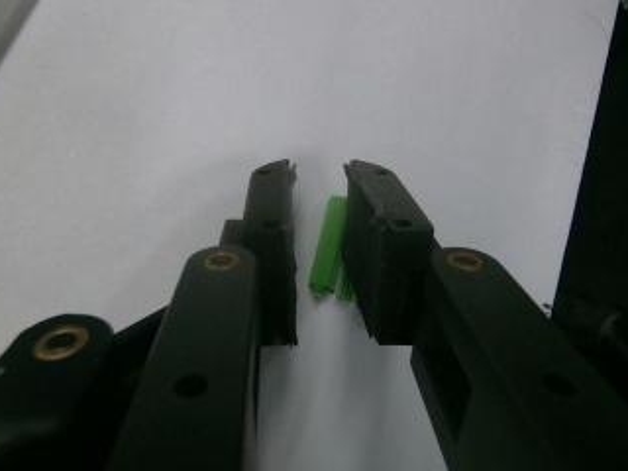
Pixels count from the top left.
If I'm looking through this camera, how far away is the spot at pixel (x=497, y=214) (cm)?
12.6 cm

Estimate the camera's range to the spot at pixel (x=238, y=116). I need it in cm.
11.4 cm

What distance separates the spot at pixel (x=281, y=258) from the camera (cm)?
8.2 cm

Could you estimate how far the spot at pixel (x=475, y=430) is from the camera (cm)?
6.1 cm

How far does the spot at pixel (x=497, y=214) sit from the spot at pixel (x=238, y=116) (cm)?
7.9 cm

